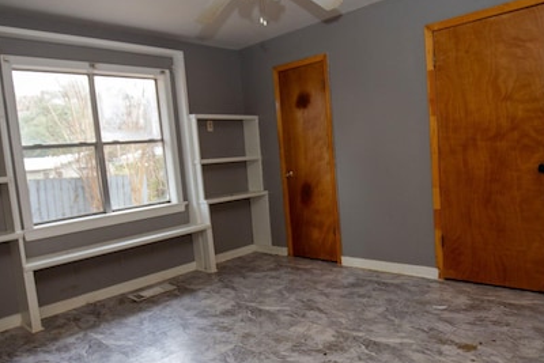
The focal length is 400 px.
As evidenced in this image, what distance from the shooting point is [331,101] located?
4.14 metres

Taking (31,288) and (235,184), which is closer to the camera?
(31,288)

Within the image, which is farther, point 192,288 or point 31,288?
point 192,288

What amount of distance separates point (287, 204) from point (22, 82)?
2.83 metres

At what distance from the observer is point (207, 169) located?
473 centimetres

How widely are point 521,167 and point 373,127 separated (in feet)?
4.46

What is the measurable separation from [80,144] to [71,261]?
3.49 feet

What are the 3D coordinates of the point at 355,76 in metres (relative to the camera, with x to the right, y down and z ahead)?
(0.84, -1.04, 3.91)

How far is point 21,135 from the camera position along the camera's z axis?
11.4ft

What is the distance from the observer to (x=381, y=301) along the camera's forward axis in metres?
3.16

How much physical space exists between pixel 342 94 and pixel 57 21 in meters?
2.68

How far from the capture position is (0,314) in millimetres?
3322

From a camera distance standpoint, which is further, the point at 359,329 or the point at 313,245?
the point at 313,245

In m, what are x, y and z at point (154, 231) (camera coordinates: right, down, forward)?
(-1.20, 0.53, 4.20)

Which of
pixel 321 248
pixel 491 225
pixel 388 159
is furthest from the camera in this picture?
pixel 321 248

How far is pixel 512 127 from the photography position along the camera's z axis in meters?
2.96

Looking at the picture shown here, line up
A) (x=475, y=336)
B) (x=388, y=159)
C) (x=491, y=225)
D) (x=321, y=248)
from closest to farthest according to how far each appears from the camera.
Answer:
(x=475, y=336) → (x=491, y=225) → (x=388, y=159) → (x=321, y=248)

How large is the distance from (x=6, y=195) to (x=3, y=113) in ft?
2.09

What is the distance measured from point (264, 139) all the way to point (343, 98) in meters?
1.26

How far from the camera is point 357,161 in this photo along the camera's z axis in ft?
13.1

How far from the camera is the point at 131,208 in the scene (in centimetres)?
416

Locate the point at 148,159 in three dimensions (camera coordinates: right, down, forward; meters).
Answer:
(-1.30, -0.23, 4.34)

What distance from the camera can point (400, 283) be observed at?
3508mm
